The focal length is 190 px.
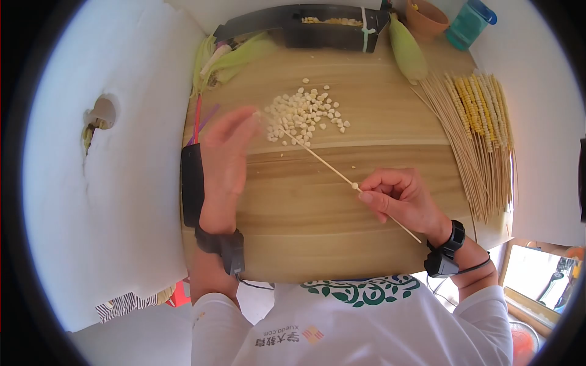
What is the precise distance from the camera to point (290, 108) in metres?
0.304

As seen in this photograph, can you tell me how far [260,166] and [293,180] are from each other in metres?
0.063

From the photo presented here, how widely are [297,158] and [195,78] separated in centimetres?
31.5

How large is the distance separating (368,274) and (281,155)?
251 millimetres

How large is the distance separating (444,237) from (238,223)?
13.26 inches

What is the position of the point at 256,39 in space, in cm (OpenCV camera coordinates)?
(-11.2, -31.1, 31.3)

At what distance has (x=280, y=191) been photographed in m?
0.305

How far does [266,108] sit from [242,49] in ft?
0.547

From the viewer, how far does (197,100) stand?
0.336m

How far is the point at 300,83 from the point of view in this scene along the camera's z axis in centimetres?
31.3

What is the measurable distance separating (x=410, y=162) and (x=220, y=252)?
33.6cm

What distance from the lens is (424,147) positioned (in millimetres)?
285

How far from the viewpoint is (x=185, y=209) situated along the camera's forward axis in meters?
0.312

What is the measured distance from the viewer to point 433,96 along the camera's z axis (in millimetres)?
285

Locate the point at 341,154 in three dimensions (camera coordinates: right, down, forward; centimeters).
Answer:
(5.4, -4.3, 29.9)

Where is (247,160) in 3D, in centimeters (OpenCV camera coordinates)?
(-10.5, -3.5, 31.6)

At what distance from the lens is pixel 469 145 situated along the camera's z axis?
0.265 m

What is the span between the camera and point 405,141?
0.948ft
